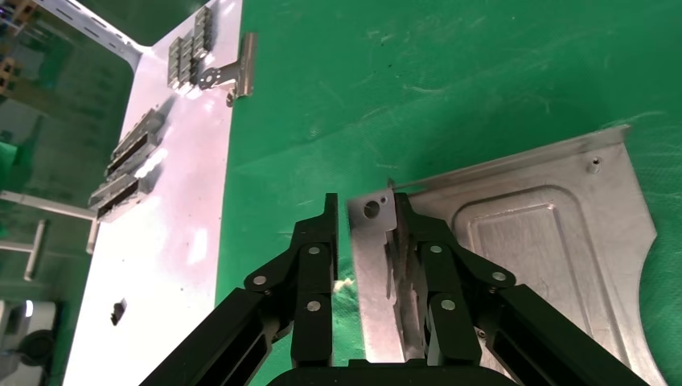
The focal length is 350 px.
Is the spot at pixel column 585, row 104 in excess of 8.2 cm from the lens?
Yes
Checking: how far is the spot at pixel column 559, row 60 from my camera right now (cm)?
In this image, the depth of the spot at pixel column 559, row 60 is roughly 17.6 cm.
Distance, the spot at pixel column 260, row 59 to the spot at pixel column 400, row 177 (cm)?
Straight-line distance, the spot at pixel column 260, row 59 to the spot at pixel column 400, row 177: 19.1 cm.
